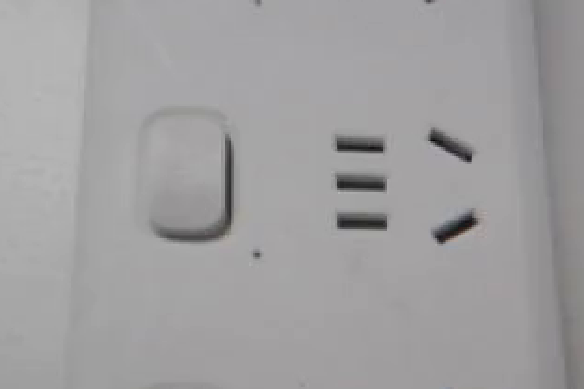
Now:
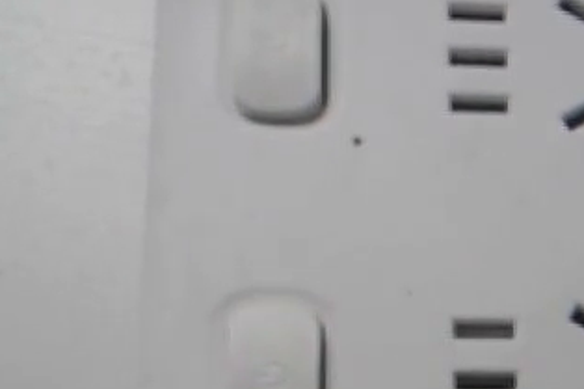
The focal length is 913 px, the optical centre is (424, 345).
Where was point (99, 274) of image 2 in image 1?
[47, 383]
